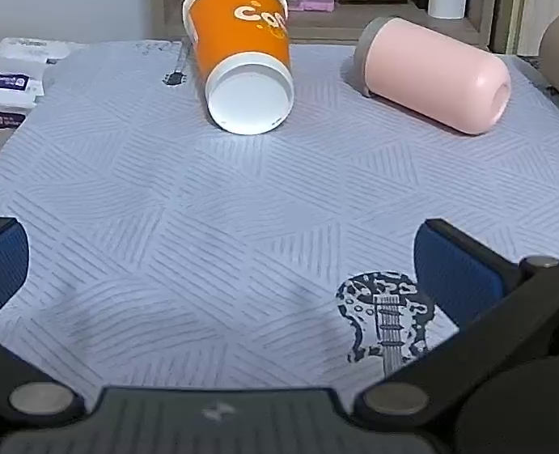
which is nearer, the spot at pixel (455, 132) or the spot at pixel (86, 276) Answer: the spot at pixel (86, 276)
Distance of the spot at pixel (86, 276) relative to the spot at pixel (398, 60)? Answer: approx. 0.268 metres
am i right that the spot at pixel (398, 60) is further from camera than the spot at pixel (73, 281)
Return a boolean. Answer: true
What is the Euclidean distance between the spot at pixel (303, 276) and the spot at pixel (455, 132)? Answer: approx. 0.190 metres
